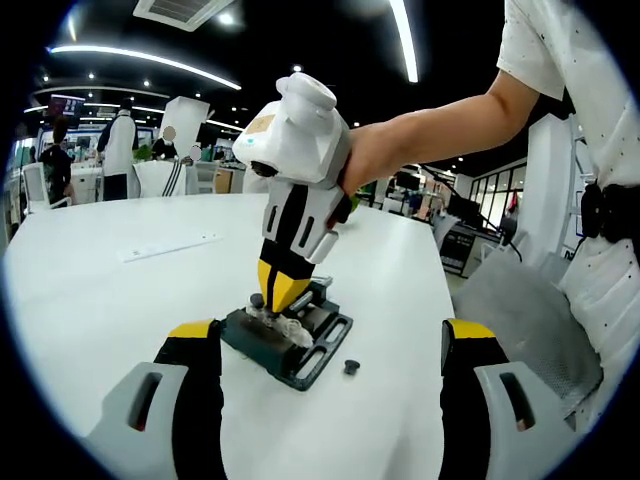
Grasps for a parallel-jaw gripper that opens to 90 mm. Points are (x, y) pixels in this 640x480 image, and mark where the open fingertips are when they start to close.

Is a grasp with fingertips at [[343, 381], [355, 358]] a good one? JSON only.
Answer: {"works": true}

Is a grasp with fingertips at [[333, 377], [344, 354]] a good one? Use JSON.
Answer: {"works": false, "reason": "slips"}

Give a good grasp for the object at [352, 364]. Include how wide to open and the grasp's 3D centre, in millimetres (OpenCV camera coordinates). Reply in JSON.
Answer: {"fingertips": [[332, 361], [367, 375]], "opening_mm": 46, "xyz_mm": [26, 159, 208]}

